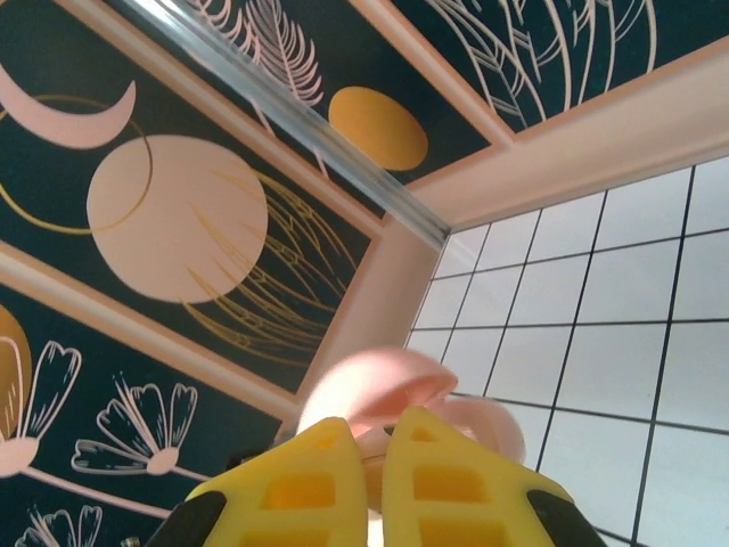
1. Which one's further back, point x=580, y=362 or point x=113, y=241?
The more distant is point x=113, y=241.
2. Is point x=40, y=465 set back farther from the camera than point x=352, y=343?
No.
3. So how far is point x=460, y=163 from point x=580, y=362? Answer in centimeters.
approx 37.1 cm
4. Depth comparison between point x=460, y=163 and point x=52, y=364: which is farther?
The farther one is point x=460, y=163.
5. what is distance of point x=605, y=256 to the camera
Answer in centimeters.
I'd say 52.9 cm.
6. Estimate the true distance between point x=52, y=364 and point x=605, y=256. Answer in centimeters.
It's about 69.0 cm.
